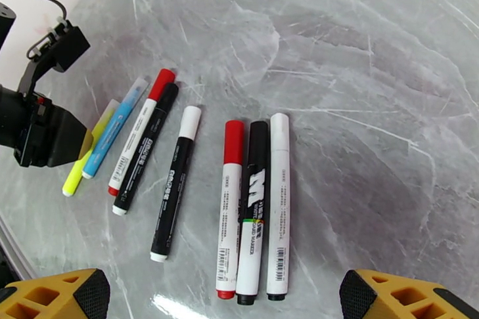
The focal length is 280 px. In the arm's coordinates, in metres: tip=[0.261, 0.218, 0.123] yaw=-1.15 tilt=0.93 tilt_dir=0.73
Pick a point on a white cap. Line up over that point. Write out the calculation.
White cap: at (190, 123)
Going straight down, the gripper lands at: (282, 273)
Error right in the picture ≈ -0.076 m
Error up in the picture ≈ 0.133 m
Picture right, in the arm's axes = (cos(yaw), sin(yaw)) = (cos(-1.15), sin(-1.15)) = (0.408, -0.913)
Picture up, in the arm's axes = (-sin(yaw), cos(yaw)) = (0.913, 0.408)
Move = error right × picture right + error up × picture up = -0.076 × (0.408, -0.913) + 0.133 × (0.913, 0.408) = (0.090, 0.124) m
Goal = tip + move = (0.261, 0.218) + (0.090, 0.124) = (0.351, 0.342) m
Distance to move = √(0.090² + 0.124²) = 0.153 m
Lined up before the move (within 0.02 m)? 0.153 ≥ 0.02, so no
